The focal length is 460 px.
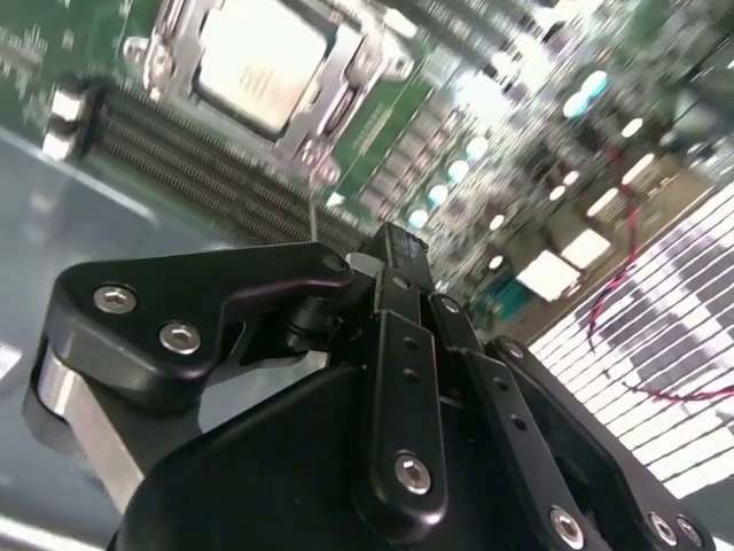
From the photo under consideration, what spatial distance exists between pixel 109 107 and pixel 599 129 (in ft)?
0.70

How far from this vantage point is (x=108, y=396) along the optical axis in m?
0.07

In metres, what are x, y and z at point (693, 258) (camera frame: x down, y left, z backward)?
(-0.005, -0.132, -0.180)

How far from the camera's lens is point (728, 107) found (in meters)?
0.16

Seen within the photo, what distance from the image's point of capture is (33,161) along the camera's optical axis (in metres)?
0.20

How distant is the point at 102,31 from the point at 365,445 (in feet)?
0.66

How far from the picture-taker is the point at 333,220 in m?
0.23

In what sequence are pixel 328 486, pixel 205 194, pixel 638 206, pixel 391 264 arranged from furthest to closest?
1. pixel 205 194
2. pixel 638 206
3. pixel 391 264
4. pixel 328 486

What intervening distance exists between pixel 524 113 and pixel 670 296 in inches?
4.09

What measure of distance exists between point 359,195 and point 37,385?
160 millimetres

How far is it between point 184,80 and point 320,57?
59mm

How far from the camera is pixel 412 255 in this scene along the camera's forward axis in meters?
0.15

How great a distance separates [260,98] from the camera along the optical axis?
18.8 centimetres

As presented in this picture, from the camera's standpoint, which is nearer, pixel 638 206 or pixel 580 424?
pixel 580 424

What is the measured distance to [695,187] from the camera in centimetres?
17.2

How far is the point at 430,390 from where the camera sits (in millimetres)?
84

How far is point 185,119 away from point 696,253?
221mm

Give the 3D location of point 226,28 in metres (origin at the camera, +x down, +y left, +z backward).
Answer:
(-0.094, 0.054, -0.174)

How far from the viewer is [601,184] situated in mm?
198

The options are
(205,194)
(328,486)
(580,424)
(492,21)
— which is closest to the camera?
(328,486)

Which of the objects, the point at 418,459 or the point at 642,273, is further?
the point at 642,273

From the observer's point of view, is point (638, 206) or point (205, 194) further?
point (205, 194)

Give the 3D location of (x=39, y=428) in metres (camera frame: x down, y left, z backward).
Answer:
(0.028, 0.059, -0.081)
